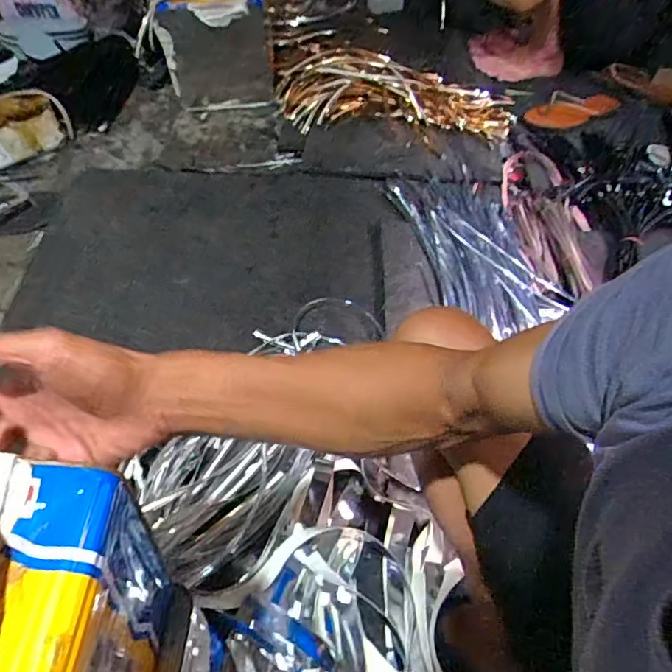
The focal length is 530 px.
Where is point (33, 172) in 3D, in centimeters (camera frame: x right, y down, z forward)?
(-67.1, -36.4, 117.2)

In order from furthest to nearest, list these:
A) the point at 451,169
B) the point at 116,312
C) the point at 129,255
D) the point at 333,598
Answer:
the point at 451,169 → the point at 129,255 → the point at 116,312 → the point at 333,598

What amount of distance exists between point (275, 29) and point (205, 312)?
0.91 m

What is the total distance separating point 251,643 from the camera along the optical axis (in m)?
0.65

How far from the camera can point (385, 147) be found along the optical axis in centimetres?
115.7

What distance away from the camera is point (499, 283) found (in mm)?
985

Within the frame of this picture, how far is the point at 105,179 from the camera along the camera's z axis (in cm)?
112.8

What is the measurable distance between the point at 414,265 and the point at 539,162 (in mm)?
404

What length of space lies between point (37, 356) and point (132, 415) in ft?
0.22

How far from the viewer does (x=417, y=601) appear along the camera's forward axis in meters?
0.63

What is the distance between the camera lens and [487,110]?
121.6 centimetres

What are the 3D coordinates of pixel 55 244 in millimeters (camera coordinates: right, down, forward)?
(-541, -177, 1018)

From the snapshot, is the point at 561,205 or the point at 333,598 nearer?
the point at 333,598

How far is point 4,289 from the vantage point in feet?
3.08

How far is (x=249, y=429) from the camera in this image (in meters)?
0.37

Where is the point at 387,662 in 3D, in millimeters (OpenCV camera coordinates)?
(60, 380, 615)

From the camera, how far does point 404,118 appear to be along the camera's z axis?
47.81 inches

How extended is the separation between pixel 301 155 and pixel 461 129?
14.56 inches

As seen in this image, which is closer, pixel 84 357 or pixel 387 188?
pixel 84 357

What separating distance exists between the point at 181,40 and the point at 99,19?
497mm

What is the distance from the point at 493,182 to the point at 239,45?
66.2cm

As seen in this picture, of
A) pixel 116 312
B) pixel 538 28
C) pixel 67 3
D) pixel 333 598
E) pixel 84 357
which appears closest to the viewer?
pixel 84 357

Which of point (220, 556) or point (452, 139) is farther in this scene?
point (452, 139)
